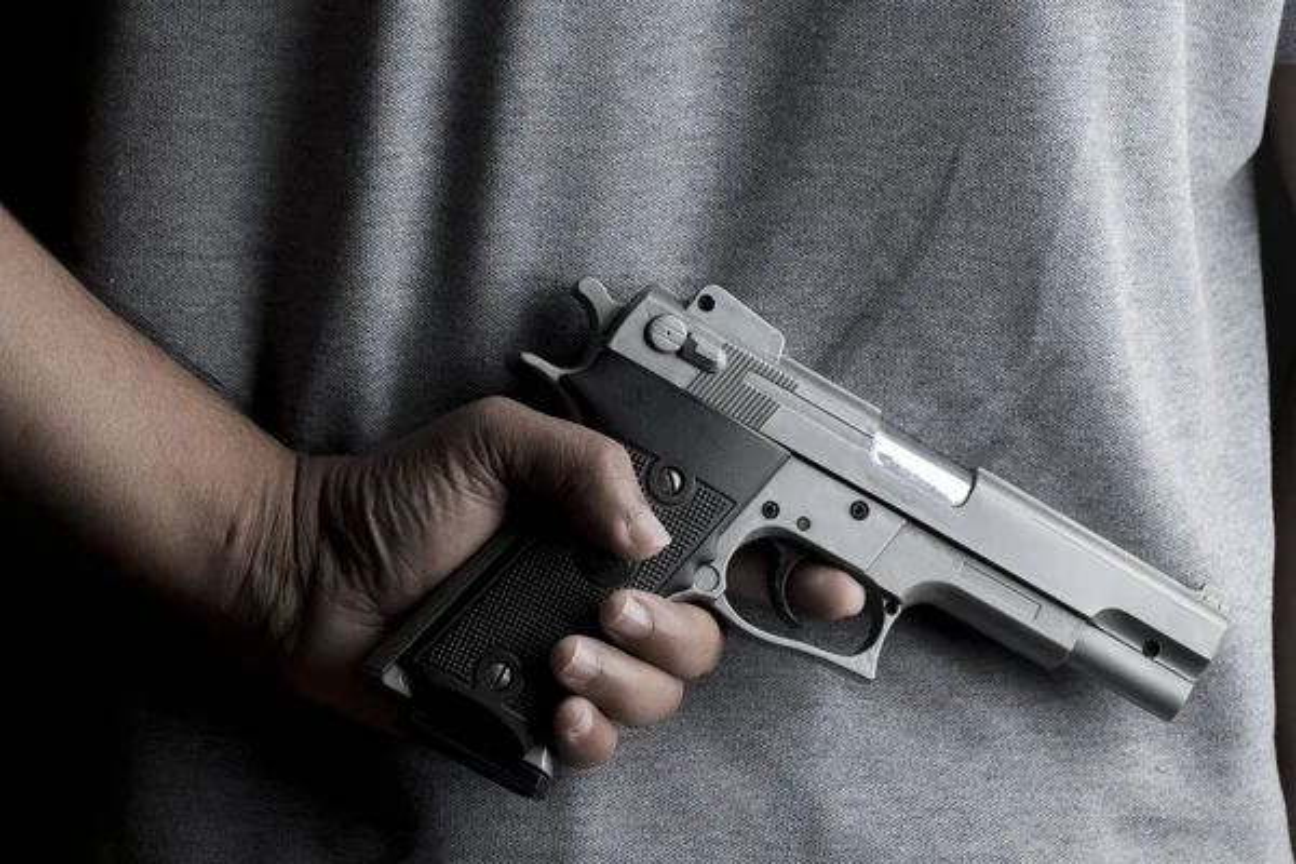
How far is the silver metal gun frame at x=906, y=513 from the black gun grip at x=564, y=575? Answer in metres. Answer: I'd say 0.095 metres.
Could you tell me how far apart the trigger at x=783, y=579 and the pistol at x=787, y=497 really are? Answer in metres. Answer: That's roughly 0.023 metres.
the depth at the silver metal gun frame at x=906, y=513? Answer in metres. Answer: 0.581 metres or so.
Give the depth of the trigger at x=783, y=579 relative to the camera. Answer in metres. Answer: Roughly 0.584 metres from the viewpoint.
How far is the black gun grip at x=564, y=575 from where the picture was taken? Answer in metres. Answer: It's 0.555 metres away.
Estimate the camera's range to the pistol at x=787, y=497. Answer in metres. Answer: It's 0.579 metres away.
Can you tell how far the spot at pixel x=1098, y=366 is from the camera? Answer in metres. Answer: Its depth is about 0.573 metres.
